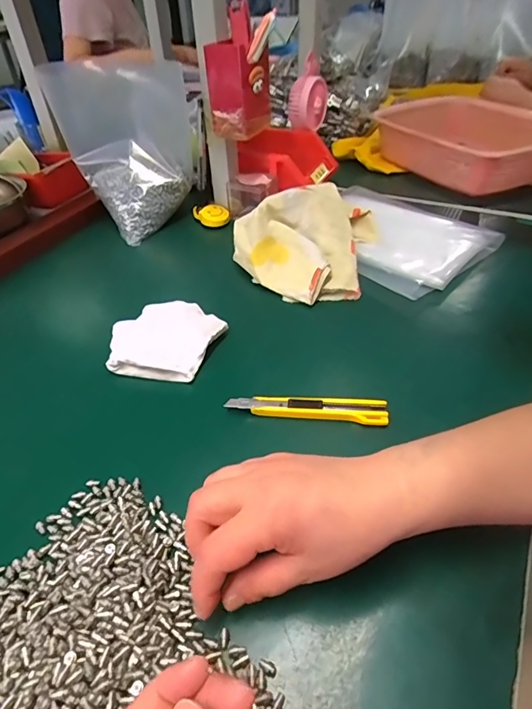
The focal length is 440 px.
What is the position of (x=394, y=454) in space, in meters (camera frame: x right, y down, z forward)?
(0.079, 0.062, 0.273)

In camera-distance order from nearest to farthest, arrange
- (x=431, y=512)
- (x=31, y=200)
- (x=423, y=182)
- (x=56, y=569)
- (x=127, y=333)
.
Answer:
(x=431, y=512) < (x=56, y=569) < (x=127, y=333) < (x=31, y=200) < (x=423, y=182)

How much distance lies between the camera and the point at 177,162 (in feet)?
2.08

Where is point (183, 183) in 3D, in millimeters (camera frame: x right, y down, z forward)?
(-118, -245, 638)

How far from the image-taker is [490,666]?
240 mm

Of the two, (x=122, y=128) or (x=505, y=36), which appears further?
(x=505, y=36)

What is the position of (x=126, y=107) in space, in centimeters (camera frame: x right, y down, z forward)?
(-18.3, -32.3, 58.1)

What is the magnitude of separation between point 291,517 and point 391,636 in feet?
0.31

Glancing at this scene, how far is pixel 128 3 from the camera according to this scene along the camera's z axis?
1.44m

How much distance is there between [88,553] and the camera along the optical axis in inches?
11.54

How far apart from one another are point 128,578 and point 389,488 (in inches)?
6.72

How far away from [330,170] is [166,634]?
67.3cm

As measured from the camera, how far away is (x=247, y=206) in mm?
700

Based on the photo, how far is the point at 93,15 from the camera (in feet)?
4.47

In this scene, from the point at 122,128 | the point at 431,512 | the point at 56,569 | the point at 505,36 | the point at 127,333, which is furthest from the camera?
the point at 505,36

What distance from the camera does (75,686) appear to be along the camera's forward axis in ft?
0.75

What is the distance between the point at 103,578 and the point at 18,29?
30.37 inches

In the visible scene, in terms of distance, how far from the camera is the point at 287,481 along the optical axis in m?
0.25

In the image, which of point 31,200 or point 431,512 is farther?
point 31,200

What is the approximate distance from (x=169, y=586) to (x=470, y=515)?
19.0 cm

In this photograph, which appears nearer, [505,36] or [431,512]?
[431,512]

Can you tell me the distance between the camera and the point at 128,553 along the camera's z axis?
288mm

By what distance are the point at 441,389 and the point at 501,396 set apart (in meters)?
0.07
